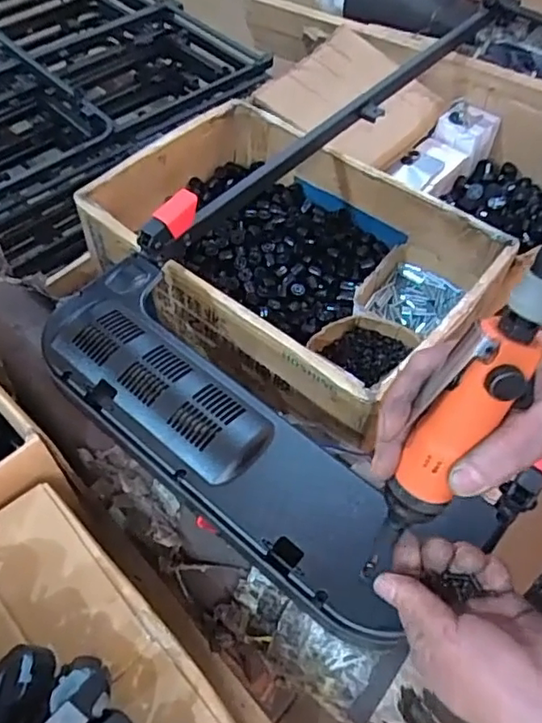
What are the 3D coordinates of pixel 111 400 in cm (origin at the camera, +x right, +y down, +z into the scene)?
(-15.5, 3.8, 58.2)

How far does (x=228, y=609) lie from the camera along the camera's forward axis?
21.79 inches

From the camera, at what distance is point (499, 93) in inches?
41.85

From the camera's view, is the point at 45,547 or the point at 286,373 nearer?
the point at 45,547

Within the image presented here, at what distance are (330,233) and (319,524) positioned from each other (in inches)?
22.03

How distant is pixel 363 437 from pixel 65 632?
0.390 m

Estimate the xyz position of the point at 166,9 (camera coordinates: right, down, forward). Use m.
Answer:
(-0.358, -1.201, 2.082)

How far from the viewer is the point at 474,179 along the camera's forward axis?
43.04 inches

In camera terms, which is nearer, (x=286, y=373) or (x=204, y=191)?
(x=286, y=373)

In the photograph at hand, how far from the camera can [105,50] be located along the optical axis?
2190 millimetres

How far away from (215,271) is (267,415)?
1.407 feet

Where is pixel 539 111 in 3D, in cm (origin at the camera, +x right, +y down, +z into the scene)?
(45.0, -41.9, 103.6)

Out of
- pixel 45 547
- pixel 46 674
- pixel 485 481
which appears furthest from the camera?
pixel 45 547

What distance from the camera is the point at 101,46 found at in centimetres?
219.7

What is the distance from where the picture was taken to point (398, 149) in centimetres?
103.8

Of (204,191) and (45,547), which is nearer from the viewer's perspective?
(45,547)

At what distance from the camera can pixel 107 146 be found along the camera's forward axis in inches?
64.87

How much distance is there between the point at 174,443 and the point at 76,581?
14.3 centimetres

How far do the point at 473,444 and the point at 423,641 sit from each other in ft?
0.496

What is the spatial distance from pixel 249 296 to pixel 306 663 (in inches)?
21.18

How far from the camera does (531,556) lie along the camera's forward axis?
57.2cm

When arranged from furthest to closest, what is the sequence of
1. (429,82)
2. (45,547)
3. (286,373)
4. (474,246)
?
(429,82)
(474,246)
(286,373)
(45,547)

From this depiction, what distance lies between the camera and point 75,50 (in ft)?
7.340
